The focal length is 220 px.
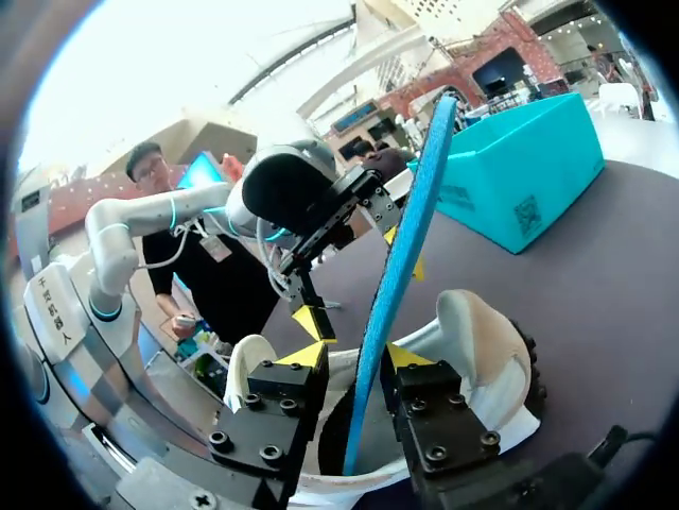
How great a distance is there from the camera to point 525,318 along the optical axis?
0.546 feet

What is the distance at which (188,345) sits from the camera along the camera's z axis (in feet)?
4.995

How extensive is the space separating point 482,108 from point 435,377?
16.086 ft

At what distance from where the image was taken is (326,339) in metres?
0.173

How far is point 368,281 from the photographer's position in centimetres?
48.3

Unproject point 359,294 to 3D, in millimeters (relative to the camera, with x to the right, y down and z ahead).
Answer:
(8, 69, 456)

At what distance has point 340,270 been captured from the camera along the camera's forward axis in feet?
2.208

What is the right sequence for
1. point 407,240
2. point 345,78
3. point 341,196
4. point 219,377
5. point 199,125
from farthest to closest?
point 345,78 → point 199,125 → point 219,377 → point 341,196 → point 407,240

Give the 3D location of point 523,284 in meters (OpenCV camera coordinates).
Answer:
(0.189, 0.026, 0.198)

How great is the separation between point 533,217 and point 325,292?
50.9 centimetres

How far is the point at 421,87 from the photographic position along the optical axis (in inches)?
183.99

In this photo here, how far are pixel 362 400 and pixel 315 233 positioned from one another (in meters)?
0.164

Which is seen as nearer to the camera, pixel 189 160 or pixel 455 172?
pixel 455 172

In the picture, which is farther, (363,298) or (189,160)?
(189,160)

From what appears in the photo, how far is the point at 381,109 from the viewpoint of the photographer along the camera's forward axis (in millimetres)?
5439

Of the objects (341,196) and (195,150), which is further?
(195,150)

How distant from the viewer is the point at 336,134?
6095 millimetres

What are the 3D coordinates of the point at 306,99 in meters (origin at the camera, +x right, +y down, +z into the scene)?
(-1.553, -5.083, 5.564)

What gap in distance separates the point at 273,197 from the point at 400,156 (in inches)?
66.95

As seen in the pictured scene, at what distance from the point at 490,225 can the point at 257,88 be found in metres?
8.145

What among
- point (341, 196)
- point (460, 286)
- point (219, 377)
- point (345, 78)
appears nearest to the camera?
point (341, 196)

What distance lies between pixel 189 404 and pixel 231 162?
4.761 metres

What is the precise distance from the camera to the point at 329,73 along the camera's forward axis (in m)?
5.055
